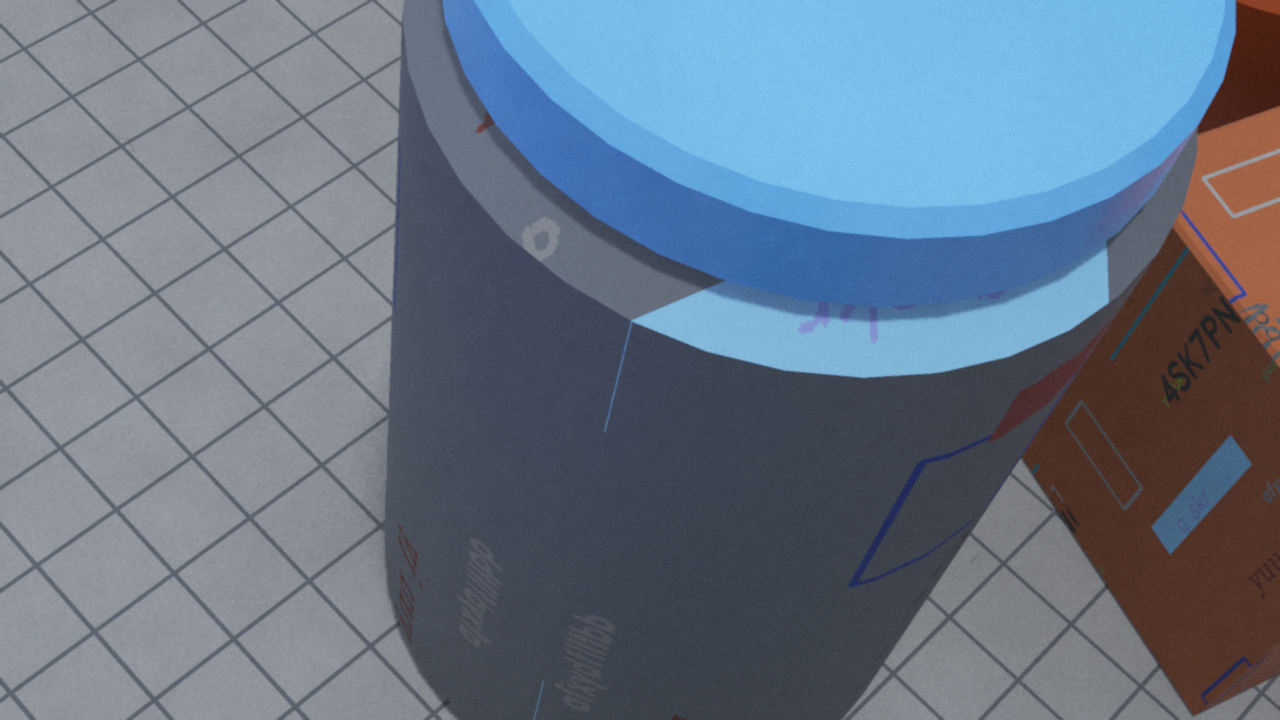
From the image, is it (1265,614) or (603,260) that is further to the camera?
(1265,614)

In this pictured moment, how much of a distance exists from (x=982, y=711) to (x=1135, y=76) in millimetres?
156

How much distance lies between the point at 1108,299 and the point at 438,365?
78mm

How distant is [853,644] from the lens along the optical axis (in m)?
0.238

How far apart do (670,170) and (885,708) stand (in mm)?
163

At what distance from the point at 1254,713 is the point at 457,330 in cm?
17.9

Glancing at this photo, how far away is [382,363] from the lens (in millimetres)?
316

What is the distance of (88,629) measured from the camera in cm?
28.2

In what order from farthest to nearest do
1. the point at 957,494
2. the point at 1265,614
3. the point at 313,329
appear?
the point at 313,329, the point at 1265,614, the point at 957,494

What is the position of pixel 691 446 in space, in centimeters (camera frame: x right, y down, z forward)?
(0.5, 0.9, 18.3)

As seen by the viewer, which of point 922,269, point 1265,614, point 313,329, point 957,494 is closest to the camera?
point 922,269

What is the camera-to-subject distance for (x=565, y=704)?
25.0 cm

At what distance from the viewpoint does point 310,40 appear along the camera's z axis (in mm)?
354

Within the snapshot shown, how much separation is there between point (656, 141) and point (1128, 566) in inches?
7.06

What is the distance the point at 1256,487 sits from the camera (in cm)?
26.6

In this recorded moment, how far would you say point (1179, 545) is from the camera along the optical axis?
288 mm

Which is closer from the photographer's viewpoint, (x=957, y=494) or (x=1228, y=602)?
(x=957, y=494)

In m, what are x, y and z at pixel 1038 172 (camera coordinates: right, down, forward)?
(0.037, -0.017, 0.159)

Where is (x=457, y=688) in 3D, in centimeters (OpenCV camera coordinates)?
(-2.8, 5.1, 27.1)

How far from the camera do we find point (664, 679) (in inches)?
9.23

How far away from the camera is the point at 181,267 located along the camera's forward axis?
1.053ft

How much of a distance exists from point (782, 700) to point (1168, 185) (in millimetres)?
99

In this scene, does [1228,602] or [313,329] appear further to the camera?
[313,329]
